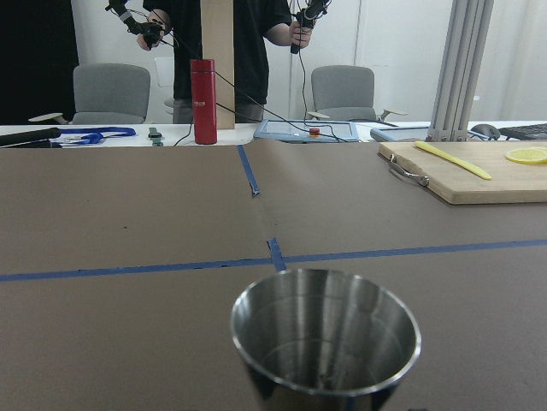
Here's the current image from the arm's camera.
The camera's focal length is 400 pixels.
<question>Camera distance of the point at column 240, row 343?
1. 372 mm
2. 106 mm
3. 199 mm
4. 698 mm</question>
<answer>2.</answer>
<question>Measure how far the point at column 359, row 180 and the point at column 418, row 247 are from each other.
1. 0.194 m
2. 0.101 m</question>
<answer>1.</answer>
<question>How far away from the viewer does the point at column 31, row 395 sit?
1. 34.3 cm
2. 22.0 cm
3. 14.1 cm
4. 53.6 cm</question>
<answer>2.</answer>
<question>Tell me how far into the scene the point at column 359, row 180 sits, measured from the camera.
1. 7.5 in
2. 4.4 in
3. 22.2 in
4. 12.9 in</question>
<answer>3.</answer>
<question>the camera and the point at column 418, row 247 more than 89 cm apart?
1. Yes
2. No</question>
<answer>2.</answer>
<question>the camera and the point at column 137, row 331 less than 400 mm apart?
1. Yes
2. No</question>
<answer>1.</answer>
